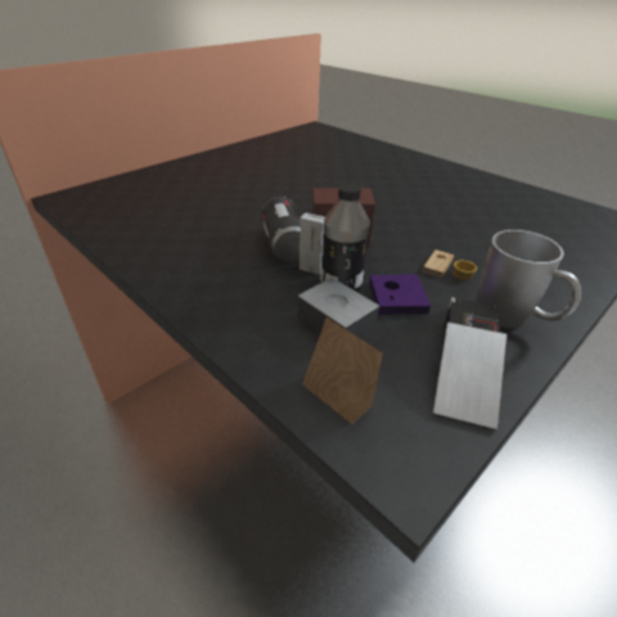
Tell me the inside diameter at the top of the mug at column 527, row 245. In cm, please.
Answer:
about 8 centimetres
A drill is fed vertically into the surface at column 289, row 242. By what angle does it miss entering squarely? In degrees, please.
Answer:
about 90 deg
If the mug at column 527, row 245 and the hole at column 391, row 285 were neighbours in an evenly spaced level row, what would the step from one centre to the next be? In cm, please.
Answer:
about 16 centimetres
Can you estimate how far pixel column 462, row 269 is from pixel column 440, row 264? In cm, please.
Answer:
about 4 centimetres
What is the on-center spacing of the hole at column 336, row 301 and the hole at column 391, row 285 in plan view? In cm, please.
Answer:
about 11 centimetres
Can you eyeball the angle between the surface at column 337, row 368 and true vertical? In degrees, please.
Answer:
about 22 deg
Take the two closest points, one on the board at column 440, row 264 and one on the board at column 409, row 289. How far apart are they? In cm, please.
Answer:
about 4 centimetres
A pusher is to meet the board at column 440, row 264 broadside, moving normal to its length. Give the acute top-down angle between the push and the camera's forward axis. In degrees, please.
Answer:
about 60 deg
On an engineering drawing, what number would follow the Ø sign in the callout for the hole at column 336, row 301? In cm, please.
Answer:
about 3 centimetres
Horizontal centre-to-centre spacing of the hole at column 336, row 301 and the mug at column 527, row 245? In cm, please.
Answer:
about 24 centimetres
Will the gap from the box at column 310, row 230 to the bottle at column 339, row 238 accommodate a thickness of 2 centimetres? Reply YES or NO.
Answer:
NO
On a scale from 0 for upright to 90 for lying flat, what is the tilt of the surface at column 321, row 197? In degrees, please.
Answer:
about 89 deg
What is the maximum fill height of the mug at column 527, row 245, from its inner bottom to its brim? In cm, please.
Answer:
about 11 centimetres
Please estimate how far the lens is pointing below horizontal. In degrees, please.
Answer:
about 39 deg
